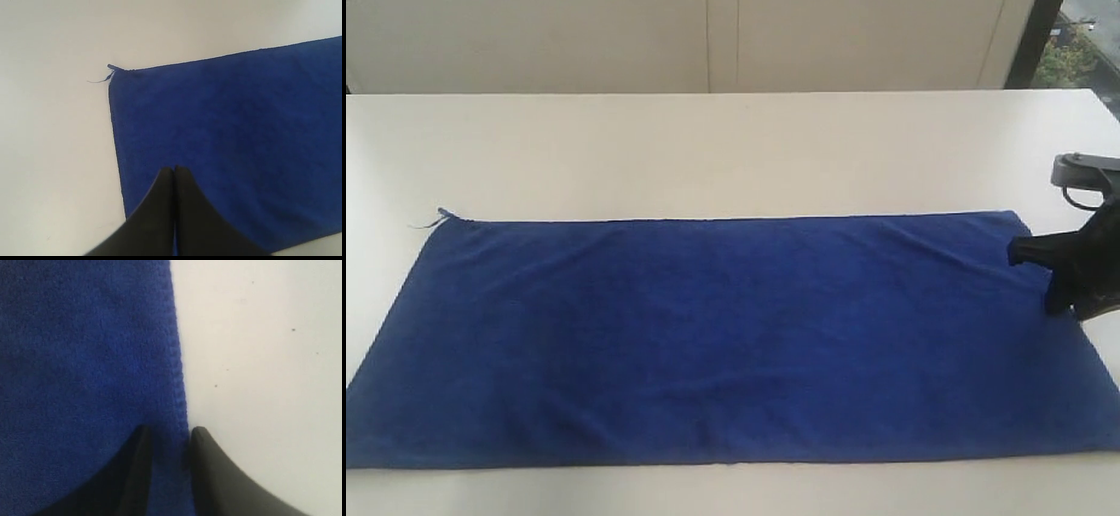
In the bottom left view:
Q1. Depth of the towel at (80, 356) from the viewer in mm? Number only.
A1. 121

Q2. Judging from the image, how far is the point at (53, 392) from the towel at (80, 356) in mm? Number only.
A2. 22

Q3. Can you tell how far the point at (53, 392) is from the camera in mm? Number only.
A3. 124

